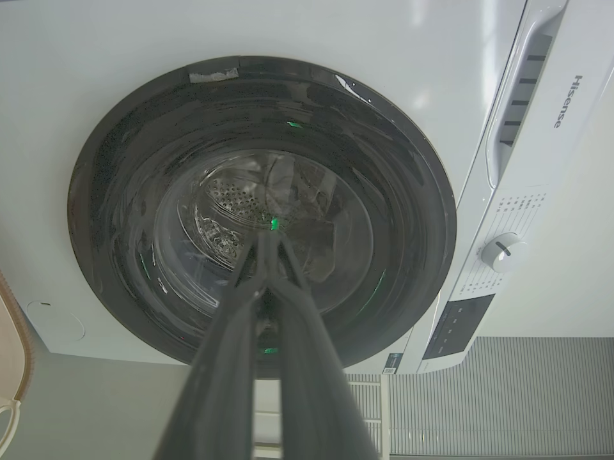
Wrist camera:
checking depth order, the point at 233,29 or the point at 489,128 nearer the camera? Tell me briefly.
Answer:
The point at 233,29, I think.
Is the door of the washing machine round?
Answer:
Yes, it's round.
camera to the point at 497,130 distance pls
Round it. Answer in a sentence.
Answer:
That's 39 centimeters.
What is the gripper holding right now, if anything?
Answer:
The gripper doesn't appear to be holding anything.
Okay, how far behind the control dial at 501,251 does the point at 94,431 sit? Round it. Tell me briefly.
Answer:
Around 26 centimeters deeper.
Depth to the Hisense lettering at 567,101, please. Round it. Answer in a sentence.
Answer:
It's about 38 centimeters away.
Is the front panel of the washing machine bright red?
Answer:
No, it's white.
